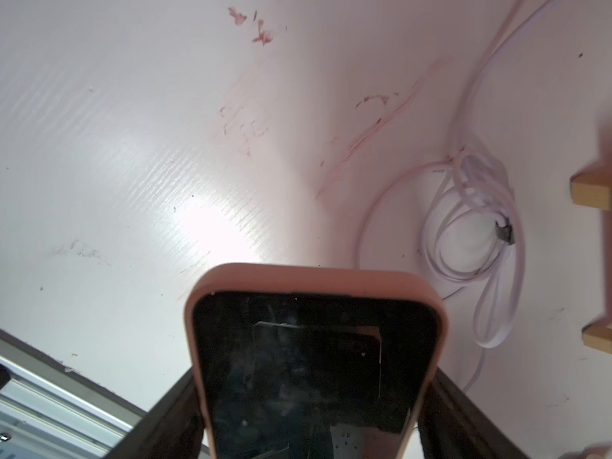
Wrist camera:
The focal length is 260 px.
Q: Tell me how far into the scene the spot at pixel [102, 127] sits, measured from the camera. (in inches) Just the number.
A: 6.1
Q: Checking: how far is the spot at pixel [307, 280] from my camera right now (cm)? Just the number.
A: 7.5
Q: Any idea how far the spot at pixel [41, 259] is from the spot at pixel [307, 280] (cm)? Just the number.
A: 21.9
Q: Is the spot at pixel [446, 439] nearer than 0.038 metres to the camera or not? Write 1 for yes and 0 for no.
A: 0
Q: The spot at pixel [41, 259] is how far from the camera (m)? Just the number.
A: 0.186
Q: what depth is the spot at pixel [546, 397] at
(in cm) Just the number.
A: 28.5
